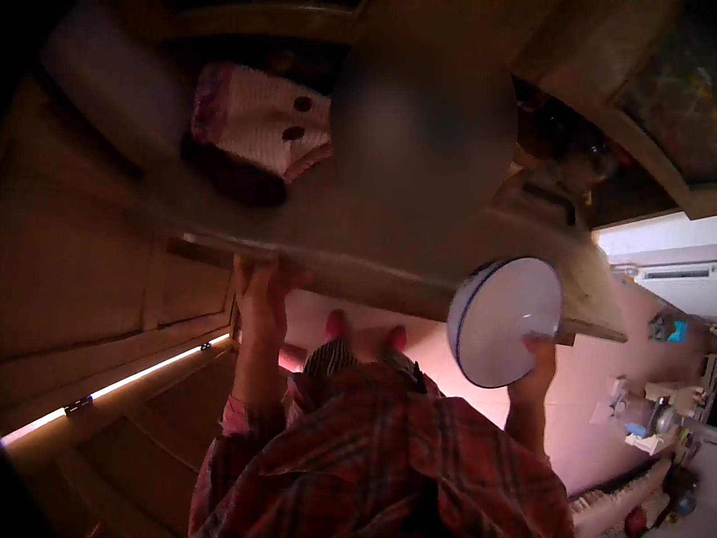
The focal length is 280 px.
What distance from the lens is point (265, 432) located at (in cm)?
30.5

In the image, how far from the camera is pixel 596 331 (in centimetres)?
32.1

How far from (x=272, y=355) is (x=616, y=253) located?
2072 millimetres

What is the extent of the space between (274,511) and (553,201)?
68.7 cm

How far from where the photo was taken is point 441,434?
0.816 ft

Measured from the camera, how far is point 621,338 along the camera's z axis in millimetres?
318

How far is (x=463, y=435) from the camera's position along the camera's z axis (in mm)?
249

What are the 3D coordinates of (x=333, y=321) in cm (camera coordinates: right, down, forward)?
(-12.1, 24.3, 127.9)

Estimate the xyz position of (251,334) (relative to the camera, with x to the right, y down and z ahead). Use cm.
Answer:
(-12.3, 7.2, 29.2)

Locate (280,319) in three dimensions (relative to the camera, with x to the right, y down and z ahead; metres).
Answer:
(-0.096, 0.060, 0.324)

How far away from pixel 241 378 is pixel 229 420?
0.071m

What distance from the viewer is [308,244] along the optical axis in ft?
1.184

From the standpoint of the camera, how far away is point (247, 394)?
11.65 inches

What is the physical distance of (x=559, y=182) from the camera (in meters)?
0.471

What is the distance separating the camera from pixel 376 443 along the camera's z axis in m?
0.237
